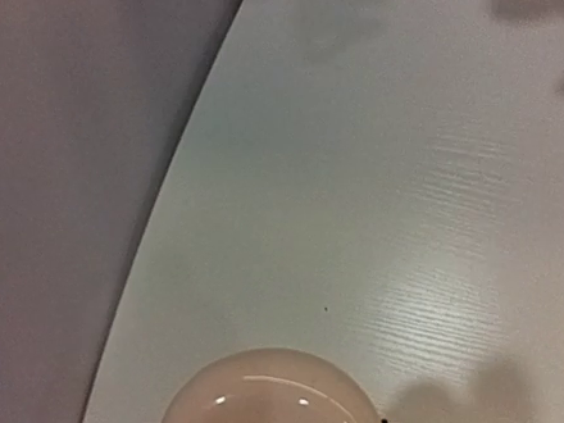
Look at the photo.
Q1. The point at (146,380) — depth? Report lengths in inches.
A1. 14.6 inches

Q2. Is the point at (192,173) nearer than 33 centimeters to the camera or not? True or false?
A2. false

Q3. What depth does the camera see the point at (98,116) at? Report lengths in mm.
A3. 355 millimeters

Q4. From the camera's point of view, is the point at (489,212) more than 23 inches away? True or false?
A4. false

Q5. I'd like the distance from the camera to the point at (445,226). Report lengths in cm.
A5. 31.4 centimeters

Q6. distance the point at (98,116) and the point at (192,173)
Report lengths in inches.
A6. 4.4 inches

